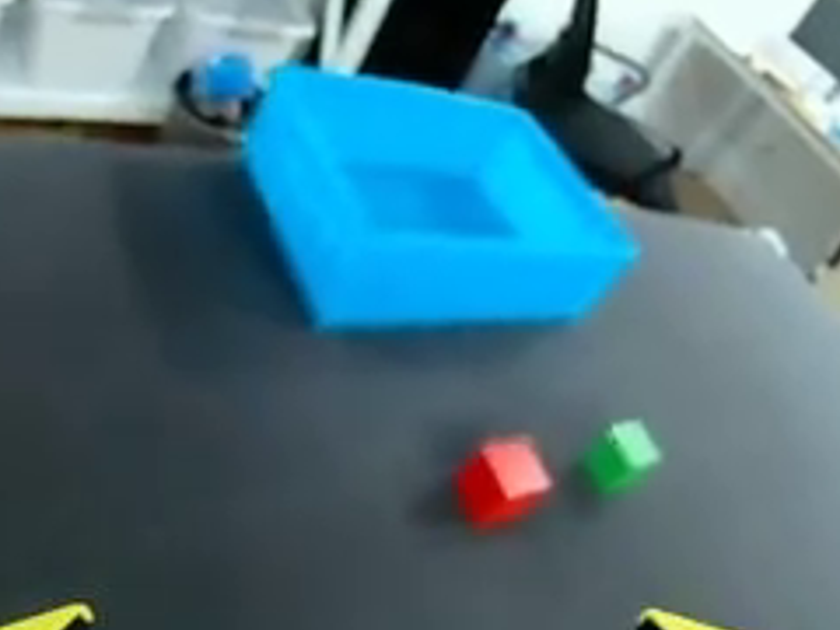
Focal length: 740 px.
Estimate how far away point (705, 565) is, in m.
0.411
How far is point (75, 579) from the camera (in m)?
0.259
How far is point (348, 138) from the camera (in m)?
0.506
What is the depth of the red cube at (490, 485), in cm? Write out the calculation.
Real size ≈ 4.6 cm
Edge pixels: (459, 501), (541, 460)
Apparent size = √((541 - 459)² + (501 - 460)²) = 92 px
Depth = focal length · real size / apparent size = 740 · 4.6 / 92 = 37.0 cm
